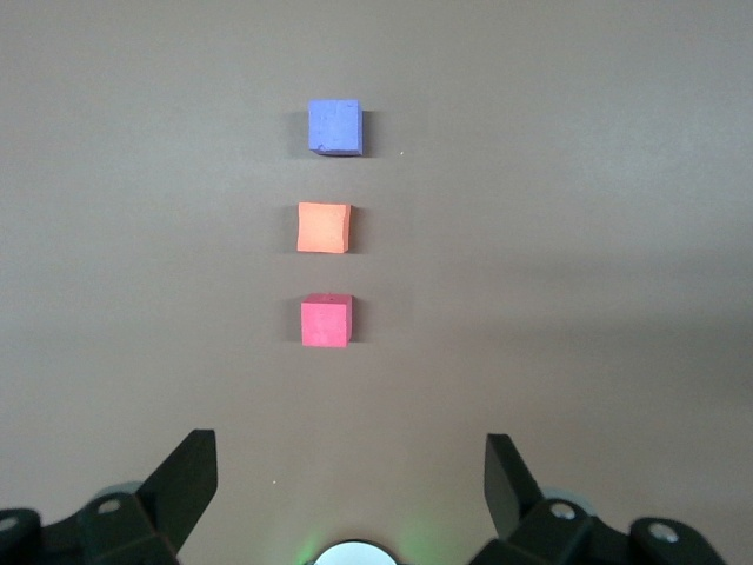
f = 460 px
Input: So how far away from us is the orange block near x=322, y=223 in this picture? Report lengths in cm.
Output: Estimated at 57.2 centimetres.
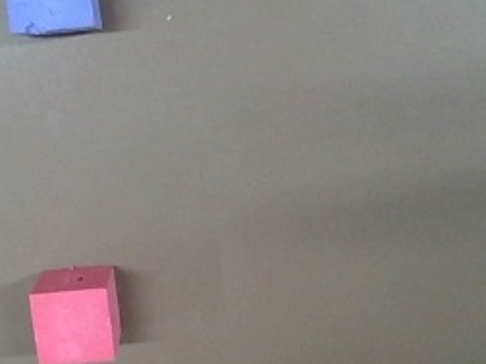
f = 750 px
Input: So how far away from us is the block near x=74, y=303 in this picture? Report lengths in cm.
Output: Estimated at 56.4 centimetres.
